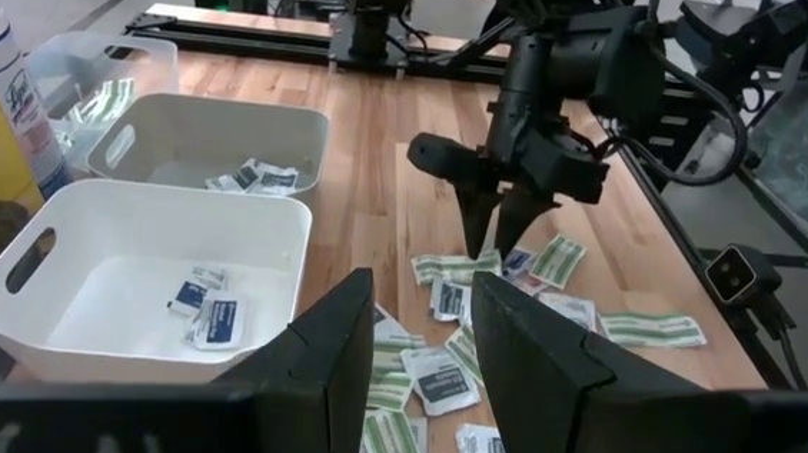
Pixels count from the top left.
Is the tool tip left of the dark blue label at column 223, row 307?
No
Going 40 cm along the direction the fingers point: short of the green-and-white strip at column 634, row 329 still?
No
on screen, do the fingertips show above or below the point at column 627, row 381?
Above
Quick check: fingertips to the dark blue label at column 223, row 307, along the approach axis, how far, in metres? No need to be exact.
0.22 m
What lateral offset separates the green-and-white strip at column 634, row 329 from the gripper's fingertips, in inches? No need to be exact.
8 in to the right
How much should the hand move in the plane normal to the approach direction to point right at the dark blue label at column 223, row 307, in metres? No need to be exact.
0.14 m to the left, 0.14 m down
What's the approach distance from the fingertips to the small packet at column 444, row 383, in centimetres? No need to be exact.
19 cm
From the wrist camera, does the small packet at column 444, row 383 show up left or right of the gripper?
Right
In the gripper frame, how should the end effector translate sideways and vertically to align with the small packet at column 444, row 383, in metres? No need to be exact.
0.03 m to the right, 0.18 m down
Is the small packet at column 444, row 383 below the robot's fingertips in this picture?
Yes
